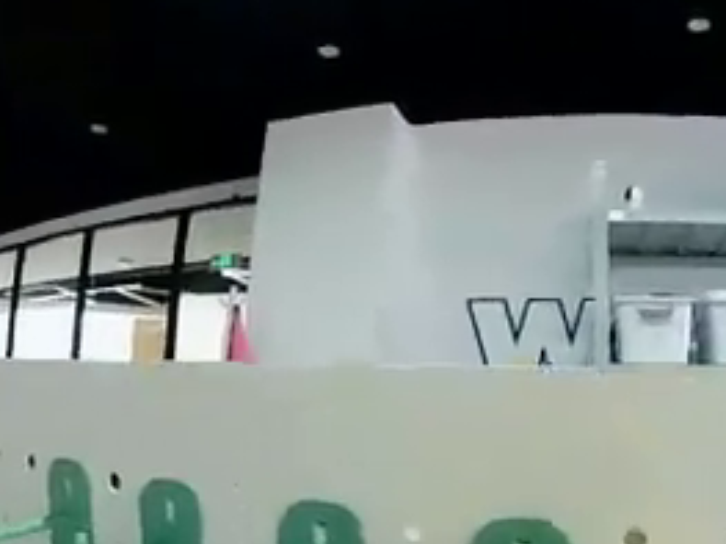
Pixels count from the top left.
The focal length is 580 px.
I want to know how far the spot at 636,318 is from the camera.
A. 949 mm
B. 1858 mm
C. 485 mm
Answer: B
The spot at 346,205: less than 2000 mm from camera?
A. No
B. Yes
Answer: A
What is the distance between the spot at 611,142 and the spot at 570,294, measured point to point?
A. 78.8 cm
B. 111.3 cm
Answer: A
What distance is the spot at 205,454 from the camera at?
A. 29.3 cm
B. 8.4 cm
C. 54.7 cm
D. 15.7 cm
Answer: D
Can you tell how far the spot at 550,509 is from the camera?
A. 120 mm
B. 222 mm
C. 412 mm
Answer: A
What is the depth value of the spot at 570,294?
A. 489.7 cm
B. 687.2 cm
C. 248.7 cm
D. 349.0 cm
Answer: C
